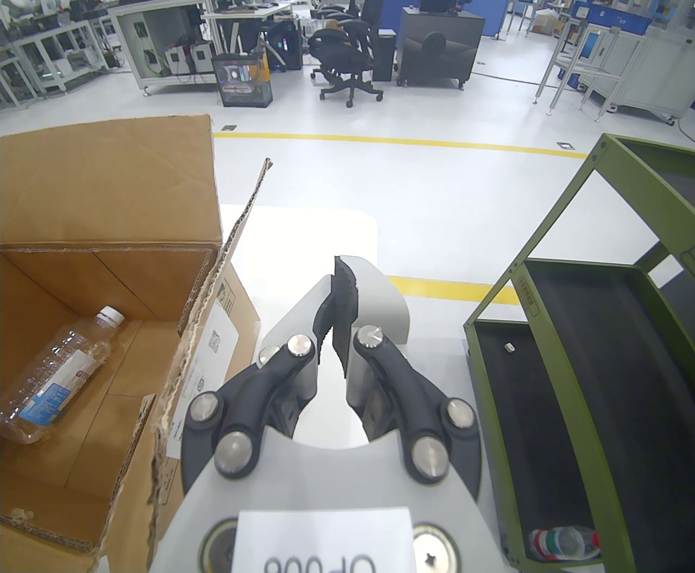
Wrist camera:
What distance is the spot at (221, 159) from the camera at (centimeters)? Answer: 195.9 centimeters
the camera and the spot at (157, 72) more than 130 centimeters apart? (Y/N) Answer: Y
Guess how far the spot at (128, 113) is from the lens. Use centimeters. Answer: 257.2 centimeters
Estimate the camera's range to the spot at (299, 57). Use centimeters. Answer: 325.7 centimeters
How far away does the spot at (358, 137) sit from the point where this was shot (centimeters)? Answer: 212.1 centimeters
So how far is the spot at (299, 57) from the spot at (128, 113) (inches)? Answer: 84.6 inches
